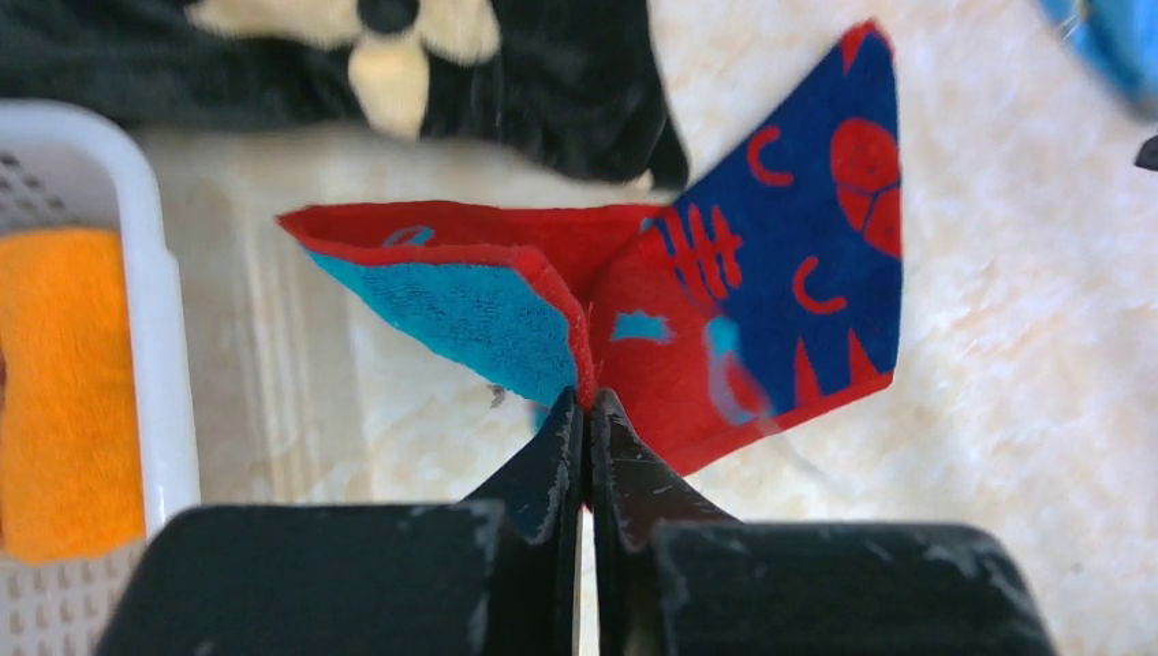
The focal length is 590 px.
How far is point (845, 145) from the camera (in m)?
0.420
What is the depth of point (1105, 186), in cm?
48.5
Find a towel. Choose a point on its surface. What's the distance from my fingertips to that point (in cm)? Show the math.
Where the fingertips would meet: pixel (588, 405), depth ~ 14.9 cm
Towel: pixel (70, 457), depth ~ 23.1 cm
Forward = object depth - fingertip depth = 23.1 - 14.9 = 8.2 cm
Right of the fingertips ~ -20.6 cm
Down from the fingertips ~ 3.2 cm
Distance = sqrt(forward**2 + right**2 + down**2) = sqrt(8.2**2 + (-20.6)**2 + 3.2**2) = 22.4 cm
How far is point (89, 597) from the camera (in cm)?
27.9
